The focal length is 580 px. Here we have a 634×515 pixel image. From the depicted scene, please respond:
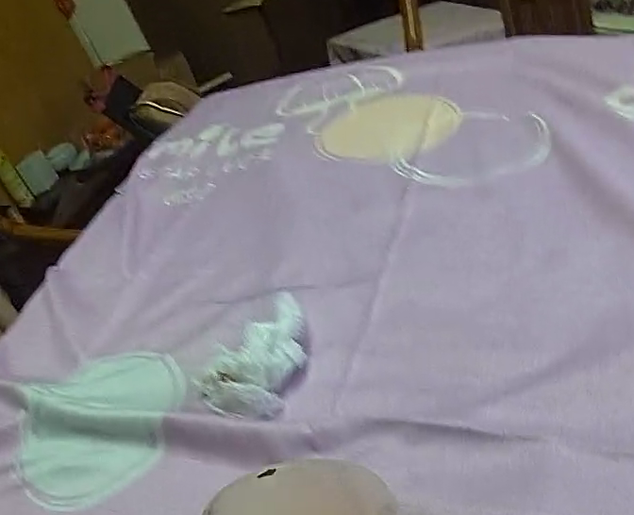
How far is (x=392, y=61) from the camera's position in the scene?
30.14 inches

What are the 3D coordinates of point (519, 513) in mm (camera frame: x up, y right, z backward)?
(-111, 92, -232)

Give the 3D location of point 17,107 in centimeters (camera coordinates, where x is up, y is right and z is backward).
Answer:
(66.9, -116.0, -206.1)

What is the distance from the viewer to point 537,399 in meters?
0.279

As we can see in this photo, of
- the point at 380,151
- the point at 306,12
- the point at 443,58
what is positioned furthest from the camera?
the point at 306,12

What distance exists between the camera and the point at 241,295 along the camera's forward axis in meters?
0.441

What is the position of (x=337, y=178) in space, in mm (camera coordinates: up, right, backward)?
(74, 18, -541)

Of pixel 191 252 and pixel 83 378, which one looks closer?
pixel 83 378

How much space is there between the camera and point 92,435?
1.214 ft

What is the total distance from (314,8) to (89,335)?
2525 millimetres

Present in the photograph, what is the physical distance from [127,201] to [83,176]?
1.486 meters

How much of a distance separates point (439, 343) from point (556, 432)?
9.5 centimetres

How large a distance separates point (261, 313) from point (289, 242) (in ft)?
0.273

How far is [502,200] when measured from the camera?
43.4cm

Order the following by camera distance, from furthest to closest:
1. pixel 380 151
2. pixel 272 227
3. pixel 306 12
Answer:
1. pixel 306 12
2. pixel 380 151
3. pixel 272 227

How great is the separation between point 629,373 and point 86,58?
2.648 m

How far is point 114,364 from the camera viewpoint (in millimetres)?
426

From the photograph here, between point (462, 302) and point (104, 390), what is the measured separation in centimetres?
26.0

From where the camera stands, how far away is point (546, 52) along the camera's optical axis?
648mm

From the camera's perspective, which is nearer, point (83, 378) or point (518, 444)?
point (518, 444)

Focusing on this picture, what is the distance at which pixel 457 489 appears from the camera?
252 mm

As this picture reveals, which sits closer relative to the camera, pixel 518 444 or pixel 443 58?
pixel 518 444

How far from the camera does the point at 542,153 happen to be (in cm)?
47.3
